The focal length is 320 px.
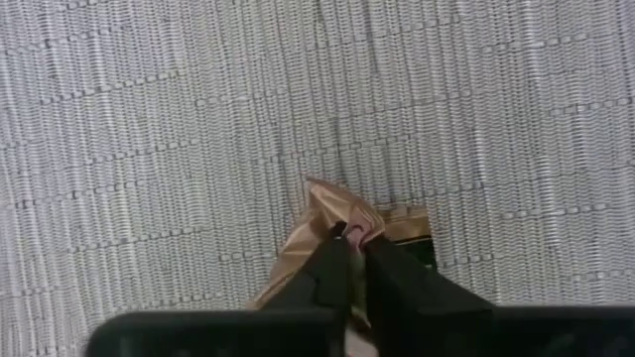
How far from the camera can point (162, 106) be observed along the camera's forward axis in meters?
0.107

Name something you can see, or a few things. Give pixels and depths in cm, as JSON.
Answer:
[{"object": "tan sachet", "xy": [331, 220], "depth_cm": 10.1}]

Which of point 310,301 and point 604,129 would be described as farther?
point 604,129

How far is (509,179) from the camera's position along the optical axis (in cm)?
10.2

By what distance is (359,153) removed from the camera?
0.104 m

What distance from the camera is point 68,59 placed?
0.352 ft

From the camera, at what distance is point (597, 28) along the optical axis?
0.096 m

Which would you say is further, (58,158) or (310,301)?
(58,158)

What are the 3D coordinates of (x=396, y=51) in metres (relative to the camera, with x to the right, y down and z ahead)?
(0.024, -0.041, 0.101)

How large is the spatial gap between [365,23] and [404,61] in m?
0.017

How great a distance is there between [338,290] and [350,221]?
0.114ft

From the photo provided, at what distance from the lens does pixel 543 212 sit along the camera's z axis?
0.334 ft

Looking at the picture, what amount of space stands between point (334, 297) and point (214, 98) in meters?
0.076

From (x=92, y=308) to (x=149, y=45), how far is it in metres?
0.095

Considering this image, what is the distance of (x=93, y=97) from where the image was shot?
0.354 feet

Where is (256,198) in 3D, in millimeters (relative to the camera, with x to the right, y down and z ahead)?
(-21, 6, 108)

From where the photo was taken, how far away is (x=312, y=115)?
0.342ft
